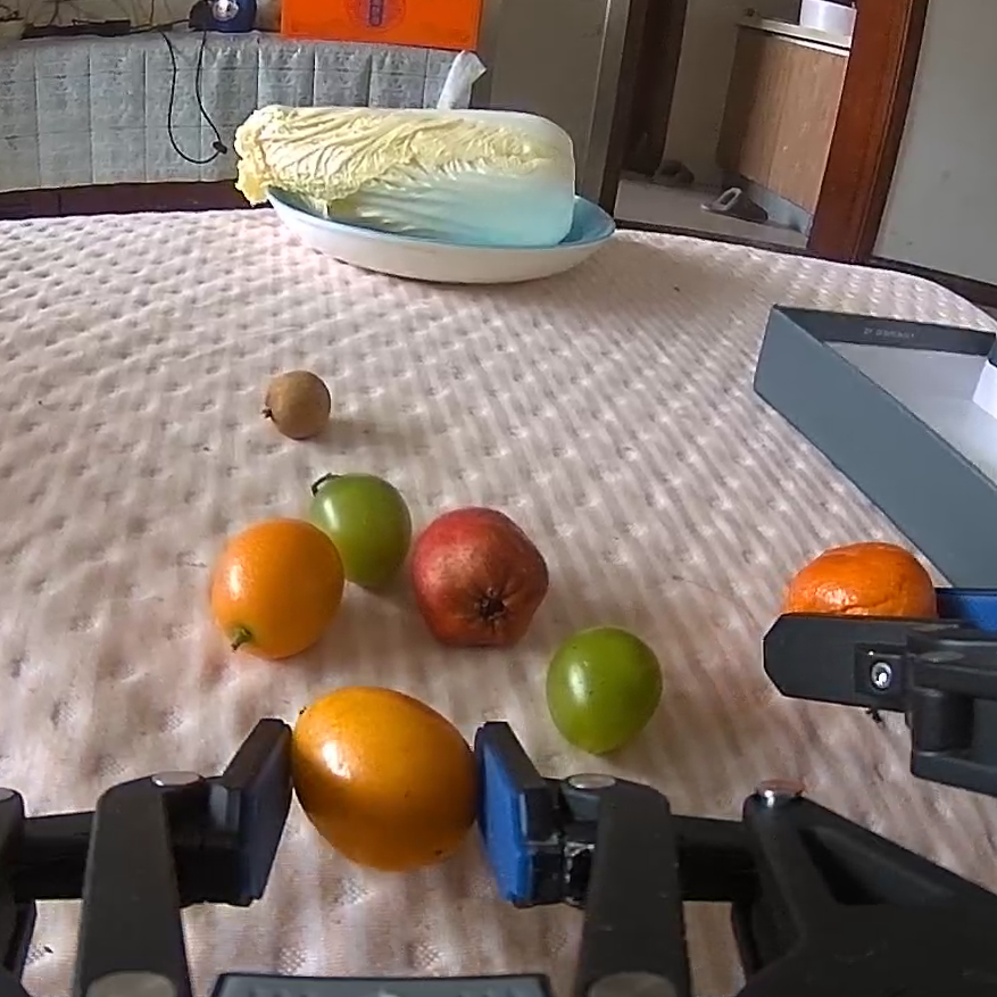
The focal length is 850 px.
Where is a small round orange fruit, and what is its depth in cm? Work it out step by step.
Pixel: (275, 582)
Endpoints: (277, 520), (277, 658)
Span in pixels = 658 − 520 = 138 px
True span ≈ 3.3 cm
Distance from the camera = focal length × true span ÷ span in pixels = 850 × 3.3 ÷ 138 = 20.3 cm
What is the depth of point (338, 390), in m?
0.323
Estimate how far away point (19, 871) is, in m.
0.086
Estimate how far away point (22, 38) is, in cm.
164.5
